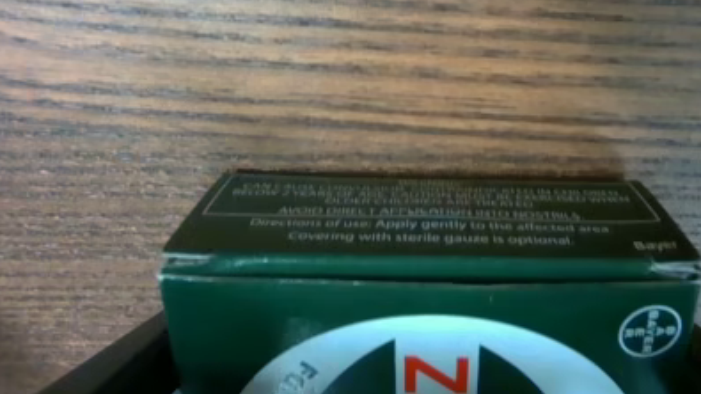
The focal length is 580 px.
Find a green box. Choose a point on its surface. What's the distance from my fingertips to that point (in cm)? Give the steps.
Where the fingertips would meet: pixel (420, 318), depth ≈ 9.5 cm
Green box: pixel (394, 306), depth ≈ 6.6 cm
Forward = object depth - fingertip depth = 6.6 - 9.5 = -2.9 cm
Right of the fingertips ≈ -0.3 cm
Down from the fingertips ≈ -1.2 cm
Straight-line distance = √(forward² + right² + down²) = √((-2.9)² + (-0.3)² + (-1.2)²) = 3.2 cm
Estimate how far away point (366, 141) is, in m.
0.087
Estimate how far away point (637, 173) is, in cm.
8.8
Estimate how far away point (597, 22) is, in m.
0.081
